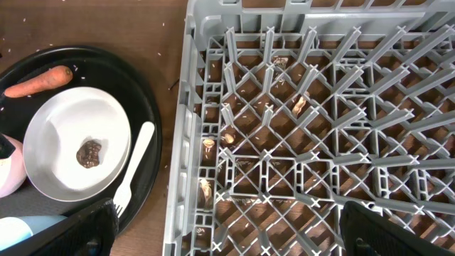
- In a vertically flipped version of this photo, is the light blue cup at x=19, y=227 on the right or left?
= left
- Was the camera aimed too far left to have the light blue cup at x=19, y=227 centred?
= no
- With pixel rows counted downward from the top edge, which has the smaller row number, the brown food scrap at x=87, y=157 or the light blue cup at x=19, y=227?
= the brown food scrap
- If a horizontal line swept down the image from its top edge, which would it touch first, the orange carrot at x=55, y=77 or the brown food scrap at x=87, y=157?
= the orange carrot
